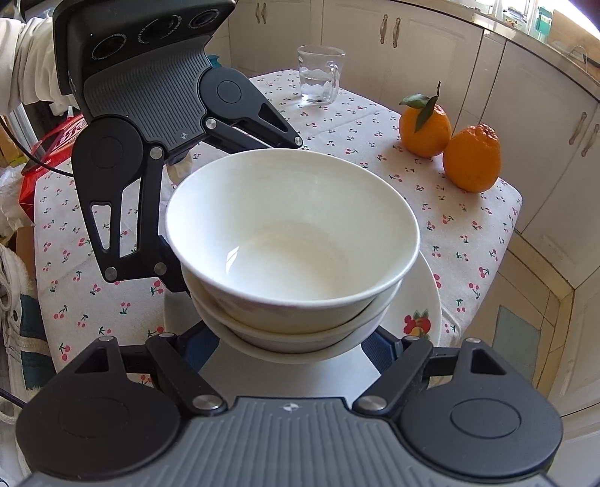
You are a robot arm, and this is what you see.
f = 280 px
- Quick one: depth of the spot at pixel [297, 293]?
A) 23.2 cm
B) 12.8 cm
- B
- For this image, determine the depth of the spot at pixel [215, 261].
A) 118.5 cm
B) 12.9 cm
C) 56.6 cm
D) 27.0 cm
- B
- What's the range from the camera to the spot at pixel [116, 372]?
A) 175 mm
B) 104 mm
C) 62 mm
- C
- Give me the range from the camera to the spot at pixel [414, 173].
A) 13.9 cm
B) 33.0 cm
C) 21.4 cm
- B
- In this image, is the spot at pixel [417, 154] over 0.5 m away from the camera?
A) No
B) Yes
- A
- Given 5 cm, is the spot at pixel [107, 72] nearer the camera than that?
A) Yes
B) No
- B
